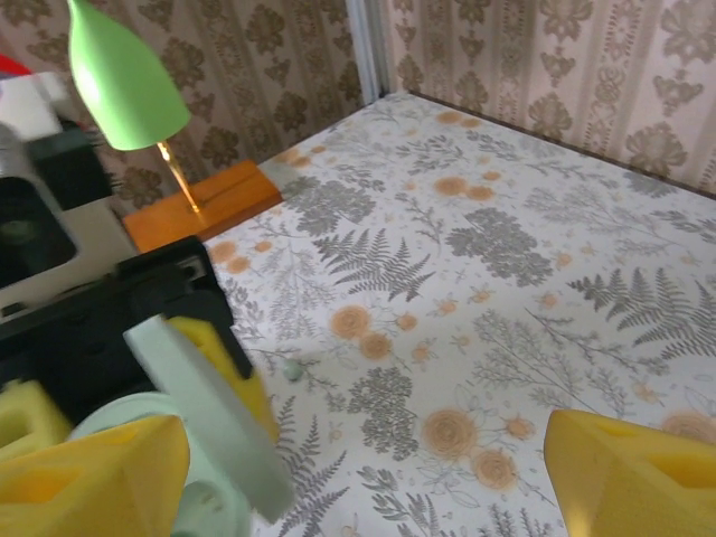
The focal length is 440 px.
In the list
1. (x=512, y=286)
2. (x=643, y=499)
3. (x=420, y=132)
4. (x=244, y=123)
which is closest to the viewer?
(x=643, y=499)

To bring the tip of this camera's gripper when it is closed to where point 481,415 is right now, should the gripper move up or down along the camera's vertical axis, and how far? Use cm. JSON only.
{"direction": "down", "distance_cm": 8.4}

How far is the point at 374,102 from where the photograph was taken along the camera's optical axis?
0.850m

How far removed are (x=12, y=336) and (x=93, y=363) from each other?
27 mm

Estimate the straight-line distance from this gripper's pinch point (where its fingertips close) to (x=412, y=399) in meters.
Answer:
0.292

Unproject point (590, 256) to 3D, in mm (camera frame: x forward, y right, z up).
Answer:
(444, 234, 12)

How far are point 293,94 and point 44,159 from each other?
699 millimetres

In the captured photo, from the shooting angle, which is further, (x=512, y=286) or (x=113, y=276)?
(x=512, y=286)

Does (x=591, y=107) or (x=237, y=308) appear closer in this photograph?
(x=237, y=308)

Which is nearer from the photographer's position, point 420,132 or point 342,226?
point 342,226

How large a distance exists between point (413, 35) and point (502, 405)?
0.617m

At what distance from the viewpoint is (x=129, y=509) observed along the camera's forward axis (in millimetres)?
72

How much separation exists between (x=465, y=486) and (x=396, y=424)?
0.231 feet

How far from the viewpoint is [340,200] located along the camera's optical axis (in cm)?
58.9

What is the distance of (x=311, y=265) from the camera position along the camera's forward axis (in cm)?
51.0

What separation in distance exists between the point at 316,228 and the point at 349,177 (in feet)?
0.366

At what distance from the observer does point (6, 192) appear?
0.108 metres

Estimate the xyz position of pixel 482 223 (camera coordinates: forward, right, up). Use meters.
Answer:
(0.508, 0.141, 0.052)

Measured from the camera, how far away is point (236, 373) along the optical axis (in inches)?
5.56

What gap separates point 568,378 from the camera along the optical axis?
359 mm

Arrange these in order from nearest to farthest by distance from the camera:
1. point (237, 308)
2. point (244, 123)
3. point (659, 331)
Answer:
point (659, 331) < point (237, 308) < point (244, 123)

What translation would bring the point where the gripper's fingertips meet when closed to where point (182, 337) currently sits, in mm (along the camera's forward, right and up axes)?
(20, -48, 18)

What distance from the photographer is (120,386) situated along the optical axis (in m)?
0.171

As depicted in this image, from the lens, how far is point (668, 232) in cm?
44.7

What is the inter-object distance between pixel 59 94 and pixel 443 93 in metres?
0.686

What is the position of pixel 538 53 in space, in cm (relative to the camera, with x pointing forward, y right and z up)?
(55.9, 22.9, 27.8)

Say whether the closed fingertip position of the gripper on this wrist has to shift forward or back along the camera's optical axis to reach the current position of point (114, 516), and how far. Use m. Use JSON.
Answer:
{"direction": "back", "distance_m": 0.025}
